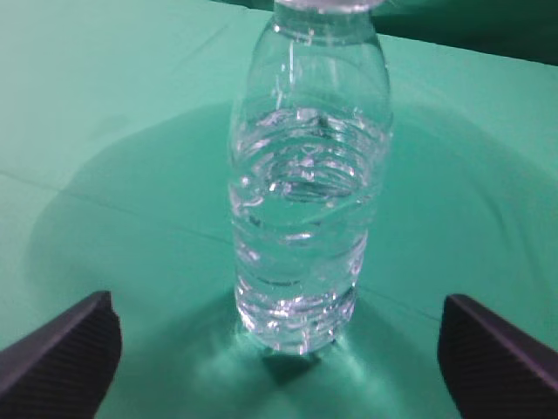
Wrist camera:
Looking through the camera, point [449, 98] is about 39 cm away.
The nearer to the camera, of point [91, 249] and point [527, 106], is point [91, 249].
Comparing how far point [142, 16] and point [377, 254] are from the camera, the nearer is point [377, 254].
Point [419, 278] appears at a camera distance of 25 cm.
Between point [377, 254] and point [419, 278], the distance is 3 cm.
